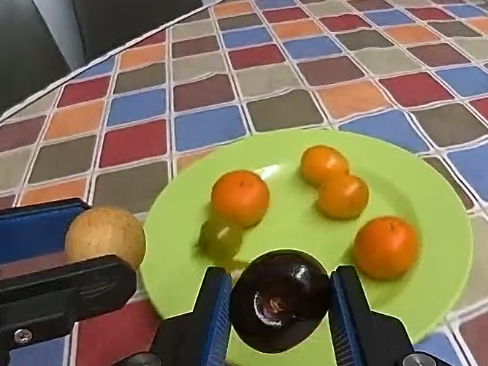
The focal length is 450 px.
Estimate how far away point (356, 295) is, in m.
0.103
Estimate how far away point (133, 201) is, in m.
0.351
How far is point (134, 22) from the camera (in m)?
1.079
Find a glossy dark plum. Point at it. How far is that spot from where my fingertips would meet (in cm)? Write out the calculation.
Where the fingertips would meet: pixel (283, 282), depth ≈ 12.9 cm
Glossy dark plum: pixel (279, 301), depth ≈ 11.2 cm
Forward = object depth - fingertip depth = 11.2 - 12.9 = -1.7 cm
Right of the fingertips ≈ -0.1 cm
Down from the fingertips ≈ 0.0 cm
Total distance = √(forward² + right² + down²) = √((-1.7)² + (-0.1)² + 0.0²) = 1.7 cm
